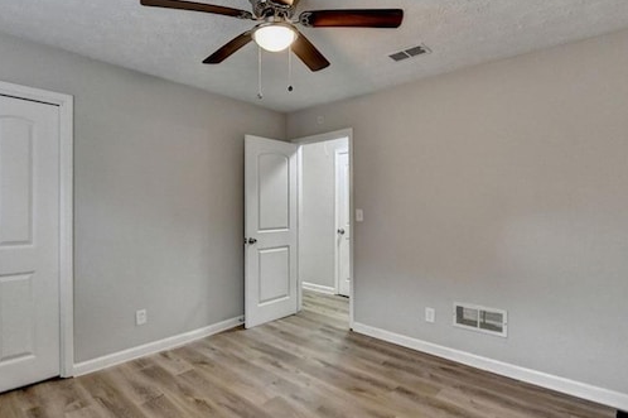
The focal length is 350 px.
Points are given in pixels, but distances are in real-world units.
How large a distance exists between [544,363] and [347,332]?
1.66m

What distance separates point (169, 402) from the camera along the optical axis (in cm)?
227

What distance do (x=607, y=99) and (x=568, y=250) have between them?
1.04 metres

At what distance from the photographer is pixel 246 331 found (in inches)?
140

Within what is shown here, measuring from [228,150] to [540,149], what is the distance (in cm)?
276

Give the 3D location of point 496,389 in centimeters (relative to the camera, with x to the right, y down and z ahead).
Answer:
(129, 129, 257)

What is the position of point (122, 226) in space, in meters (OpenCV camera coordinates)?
(-1.62, 0.15, 2.86)

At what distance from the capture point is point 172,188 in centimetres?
319

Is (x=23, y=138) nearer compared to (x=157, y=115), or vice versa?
(x=23, y=138)

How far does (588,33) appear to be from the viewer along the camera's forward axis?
243cm

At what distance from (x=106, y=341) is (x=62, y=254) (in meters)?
0.80

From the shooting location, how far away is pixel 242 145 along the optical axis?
150 inches

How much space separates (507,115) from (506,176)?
1.53ft

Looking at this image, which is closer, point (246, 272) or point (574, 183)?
point (574, 183)

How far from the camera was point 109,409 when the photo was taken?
7.09ft

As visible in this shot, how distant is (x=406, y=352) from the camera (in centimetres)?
316

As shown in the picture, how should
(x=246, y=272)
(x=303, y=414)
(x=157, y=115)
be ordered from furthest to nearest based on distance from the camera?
(x=246, y=272) → (x=157, y=115) → (x=303, y=414)

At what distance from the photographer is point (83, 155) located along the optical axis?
2.63 metres

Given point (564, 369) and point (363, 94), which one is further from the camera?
point (363, 94)

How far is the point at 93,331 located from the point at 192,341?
0.89 meters

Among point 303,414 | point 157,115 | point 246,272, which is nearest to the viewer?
point 303,414

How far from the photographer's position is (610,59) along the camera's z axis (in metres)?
2.43

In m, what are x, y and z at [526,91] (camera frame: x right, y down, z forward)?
(1.58, -0.87, 2.72)
